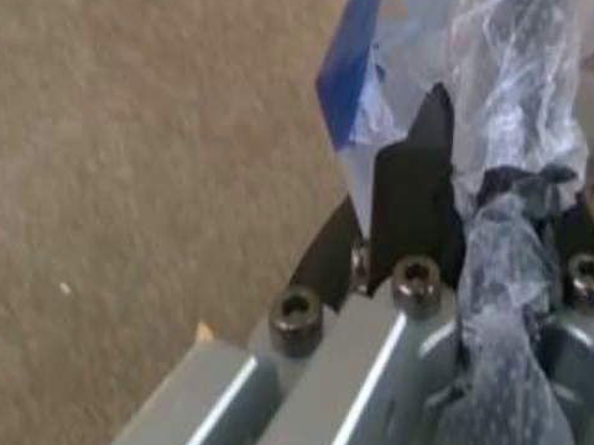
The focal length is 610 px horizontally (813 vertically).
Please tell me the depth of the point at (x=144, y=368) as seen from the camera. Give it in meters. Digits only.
0.423
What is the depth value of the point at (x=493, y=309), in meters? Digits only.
0.097
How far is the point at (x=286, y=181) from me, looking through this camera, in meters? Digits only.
0.494
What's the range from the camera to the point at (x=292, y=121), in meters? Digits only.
0.514
